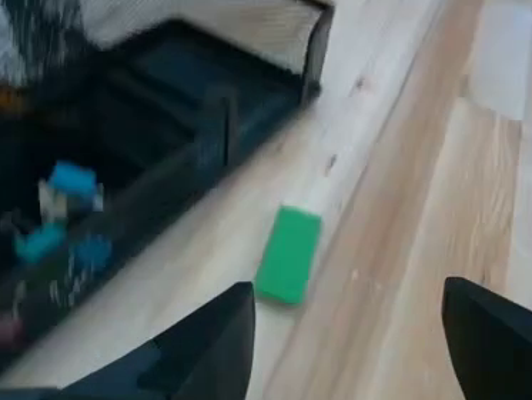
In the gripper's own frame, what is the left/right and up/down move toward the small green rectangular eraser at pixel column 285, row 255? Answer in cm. left 2.1, down 2.1
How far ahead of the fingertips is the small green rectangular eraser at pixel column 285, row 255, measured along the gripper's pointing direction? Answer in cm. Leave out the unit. 7.3
